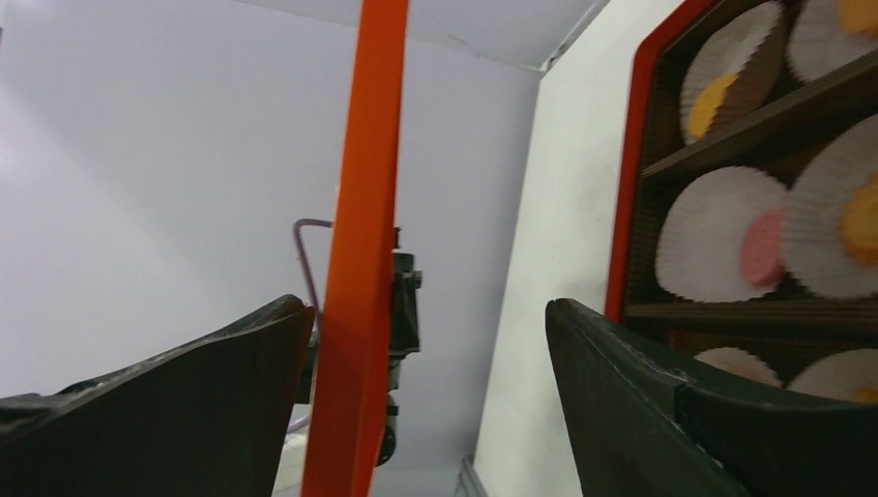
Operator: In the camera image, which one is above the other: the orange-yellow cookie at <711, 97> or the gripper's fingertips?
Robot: The orange-yellow cookie at <711, 97>.
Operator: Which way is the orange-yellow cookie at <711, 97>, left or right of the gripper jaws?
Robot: Right.
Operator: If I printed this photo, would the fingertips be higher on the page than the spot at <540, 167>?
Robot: No.
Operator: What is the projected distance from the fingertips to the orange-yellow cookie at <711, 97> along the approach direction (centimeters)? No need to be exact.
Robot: About 19 centimetres.
